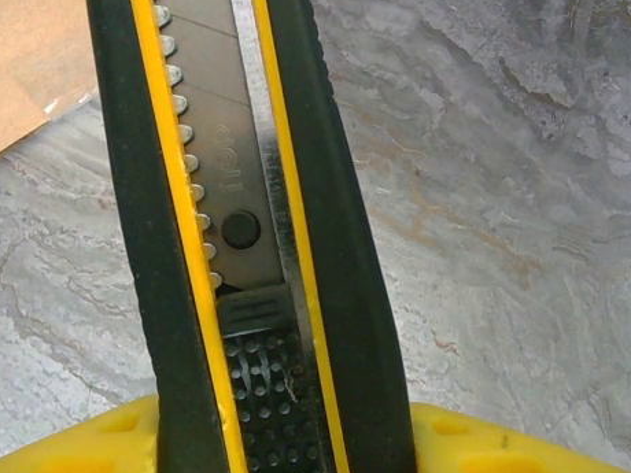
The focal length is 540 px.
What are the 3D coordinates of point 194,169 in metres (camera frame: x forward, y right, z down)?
(0.074, -0.017, -0.009)

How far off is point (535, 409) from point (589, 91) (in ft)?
0.488

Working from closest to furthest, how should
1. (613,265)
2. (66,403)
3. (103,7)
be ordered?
(103,7)
(66,403)
(613,265)

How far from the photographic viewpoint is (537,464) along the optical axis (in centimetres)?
7.0

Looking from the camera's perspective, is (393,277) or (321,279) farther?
(393,277)

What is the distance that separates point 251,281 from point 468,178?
0.189 meters

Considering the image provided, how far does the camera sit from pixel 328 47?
24.3cm

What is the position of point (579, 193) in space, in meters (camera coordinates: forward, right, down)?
(0.251, 0.121, -0.020)

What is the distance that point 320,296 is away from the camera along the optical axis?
0.237 ft

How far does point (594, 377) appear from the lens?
0.243 meters

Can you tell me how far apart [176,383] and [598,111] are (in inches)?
9.93

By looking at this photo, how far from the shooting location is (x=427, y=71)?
248 mm

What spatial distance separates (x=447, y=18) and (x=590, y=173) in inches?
3.85

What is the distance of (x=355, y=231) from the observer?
0.238 ft

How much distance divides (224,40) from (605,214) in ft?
0.759

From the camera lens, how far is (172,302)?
2.77 inches

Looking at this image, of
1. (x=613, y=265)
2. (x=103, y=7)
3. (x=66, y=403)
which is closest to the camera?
(x=103, y=7)

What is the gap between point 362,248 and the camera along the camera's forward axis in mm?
73

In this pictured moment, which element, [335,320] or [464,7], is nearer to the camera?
[335,320]

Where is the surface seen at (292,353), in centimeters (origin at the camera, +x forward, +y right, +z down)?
(7.5, -0.3, 1.6)

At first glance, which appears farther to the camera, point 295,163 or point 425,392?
point 425,392

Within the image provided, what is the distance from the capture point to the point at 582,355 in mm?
244
